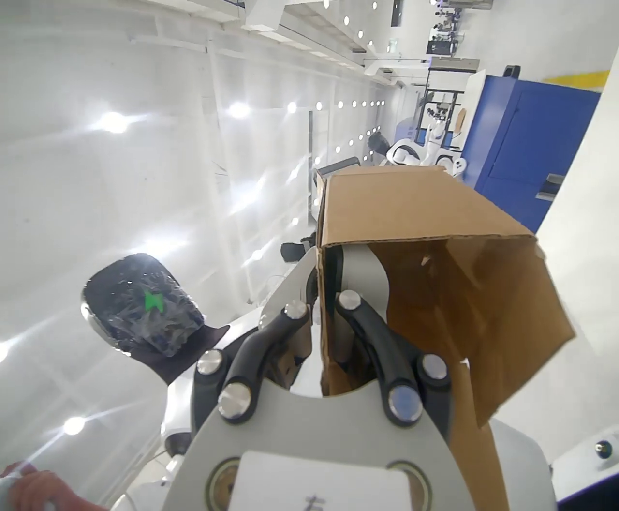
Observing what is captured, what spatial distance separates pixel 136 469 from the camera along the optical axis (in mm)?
2953

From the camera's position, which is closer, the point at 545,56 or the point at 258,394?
the point at 258,394

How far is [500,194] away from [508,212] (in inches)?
3.34

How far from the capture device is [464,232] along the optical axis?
89mm

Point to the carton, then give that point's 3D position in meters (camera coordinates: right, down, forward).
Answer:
[410, 208], at (0.044, -0.016, 0.110)

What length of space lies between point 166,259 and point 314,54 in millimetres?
5264

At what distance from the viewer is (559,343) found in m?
0.075

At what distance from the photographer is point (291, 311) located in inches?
3.32

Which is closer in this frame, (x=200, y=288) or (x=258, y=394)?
(x=258, y=394)

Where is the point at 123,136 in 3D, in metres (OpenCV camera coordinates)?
(-2.409, -1.302, 2.649)

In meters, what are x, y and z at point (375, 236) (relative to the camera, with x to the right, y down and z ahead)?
(0.023, -0.003, 0.093)

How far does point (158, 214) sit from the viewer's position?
10.258ft

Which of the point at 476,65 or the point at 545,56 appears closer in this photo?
the point at 545,56

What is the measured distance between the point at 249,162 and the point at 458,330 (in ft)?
14.992

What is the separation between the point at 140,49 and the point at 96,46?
504mm

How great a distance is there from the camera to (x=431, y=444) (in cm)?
4.9

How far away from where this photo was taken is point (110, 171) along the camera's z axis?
259.8cm

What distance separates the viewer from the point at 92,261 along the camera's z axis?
8.452 ft
